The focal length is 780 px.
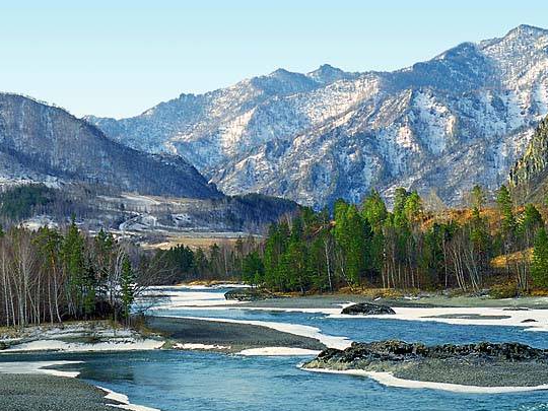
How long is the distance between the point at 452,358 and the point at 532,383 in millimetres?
10763

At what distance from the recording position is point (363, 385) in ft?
190

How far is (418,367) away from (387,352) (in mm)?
6226

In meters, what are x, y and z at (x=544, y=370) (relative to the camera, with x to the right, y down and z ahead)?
(20.61, 12.62, 59.14)

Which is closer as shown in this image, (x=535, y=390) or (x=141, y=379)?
(x=535, y=390)

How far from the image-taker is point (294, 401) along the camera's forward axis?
169 ft

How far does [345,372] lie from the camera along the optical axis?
64000mm

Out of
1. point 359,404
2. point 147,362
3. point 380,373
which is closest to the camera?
point 359,404

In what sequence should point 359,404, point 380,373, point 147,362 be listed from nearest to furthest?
point 359,404 → point 380,373 → point 147,362

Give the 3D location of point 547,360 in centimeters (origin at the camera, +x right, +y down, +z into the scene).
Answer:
(2216, 1259, 6287)

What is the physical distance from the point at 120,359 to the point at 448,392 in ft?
125

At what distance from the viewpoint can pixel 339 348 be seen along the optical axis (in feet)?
258

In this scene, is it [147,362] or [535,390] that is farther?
[147,362]

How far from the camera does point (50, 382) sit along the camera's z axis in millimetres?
62304

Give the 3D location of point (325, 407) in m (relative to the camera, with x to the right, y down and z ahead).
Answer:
(3.23, 12.72, 49.08)

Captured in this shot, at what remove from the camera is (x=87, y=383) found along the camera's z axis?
205ft

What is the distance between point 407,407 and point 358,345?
24048 mm

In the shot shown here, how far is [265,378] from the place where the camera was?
205 feet

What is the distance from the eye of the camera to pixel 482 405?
48.1 m

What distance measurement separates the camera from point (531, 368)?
198ft

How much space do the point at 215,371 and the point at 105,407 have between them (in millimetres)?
18486

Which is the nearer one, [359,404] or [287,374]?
[359,404]

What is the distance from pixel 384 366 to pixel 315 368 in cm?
603
